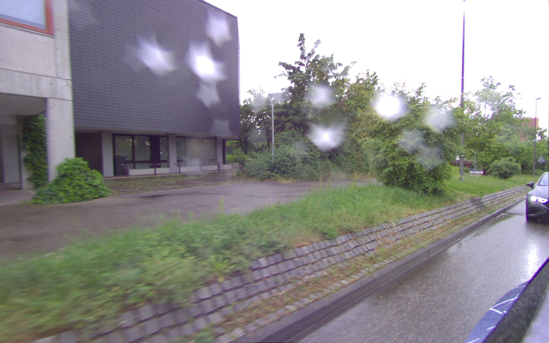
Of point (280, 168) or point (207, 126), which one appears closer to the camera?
point (280, 168)

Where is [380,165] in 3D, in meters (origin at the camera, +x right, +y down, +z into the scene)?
(3.82, -0.08, 9.89)

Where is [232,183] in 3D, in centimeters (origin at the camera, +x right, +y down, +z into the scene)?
(-152, 59, 1107)

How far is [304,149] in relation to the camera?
48.7 feet

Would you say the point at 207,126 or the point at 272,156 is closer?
the point at 272,156

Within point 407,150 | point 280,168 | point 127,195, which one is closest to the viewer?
point 127,195

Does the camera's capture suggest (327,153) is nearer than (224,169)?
Yes

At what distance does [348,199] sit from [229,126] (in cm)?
1399

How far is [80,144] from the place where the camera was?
16523mm

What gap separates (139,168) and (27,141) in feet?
22.6

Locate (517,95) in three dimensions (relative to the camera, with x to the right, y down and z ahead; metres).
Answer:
(36.74, -10.51, 42.27)

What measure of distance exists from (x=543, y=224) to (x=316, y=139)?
940 centimetres

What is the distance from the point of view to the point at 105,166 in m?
14.9

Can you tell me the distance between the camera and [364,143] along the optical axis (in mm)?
9136

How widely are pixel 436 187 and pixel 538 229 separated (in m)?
2.44

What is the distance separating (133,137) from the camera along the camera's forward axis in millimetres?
18139

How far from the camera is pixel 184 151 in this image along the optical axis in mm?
21191

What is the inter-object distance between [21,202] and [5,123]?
801 cm

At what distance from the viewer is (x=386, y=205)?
6.08 m

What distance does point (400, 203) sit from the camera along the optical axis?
260 inches

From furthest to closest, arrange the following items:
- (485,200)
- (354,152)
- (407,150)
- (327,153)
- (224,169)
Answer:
(224,169), (354,152), (327,153), (485,200), (407,150)

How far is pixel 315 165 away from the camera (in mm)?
14808

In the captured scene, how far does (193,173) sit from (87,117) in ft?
19.6
